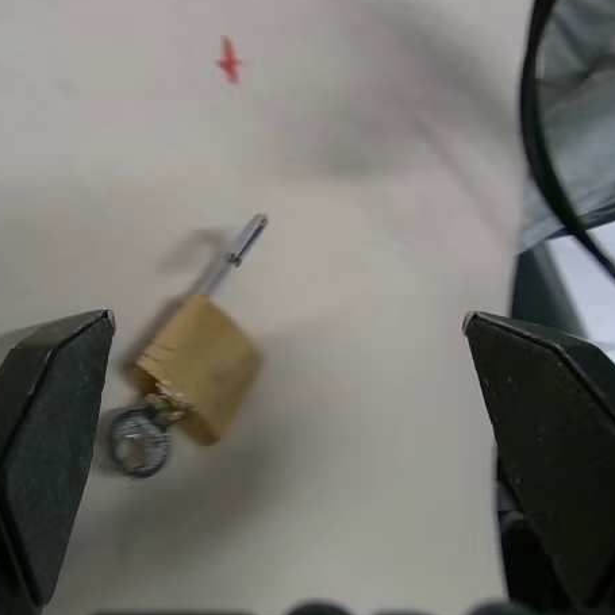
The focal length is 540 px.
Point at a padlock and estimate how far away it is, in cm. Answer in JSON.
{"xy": [195, 369], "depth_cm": 10.5}
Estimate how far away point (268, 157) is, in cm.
14.7
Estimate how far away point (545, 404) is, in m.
0.077
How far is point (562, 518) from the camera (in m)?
0.072
